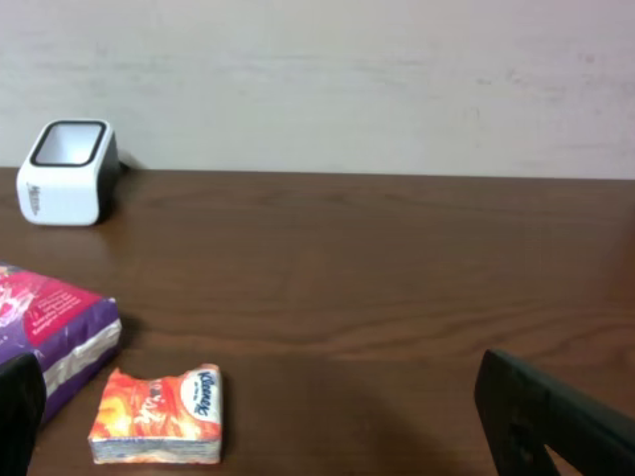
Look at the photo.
To center the small orange sachet at 159,423 on the tool axis, the gripper moves 5.2 cm left and 11.8 cm down.
